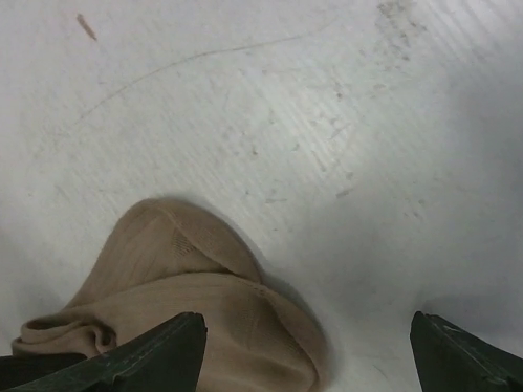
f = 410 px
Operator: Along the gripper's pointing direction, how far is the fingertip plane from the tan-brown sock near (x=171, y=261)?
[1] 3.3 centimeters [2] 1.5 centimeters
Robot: 1
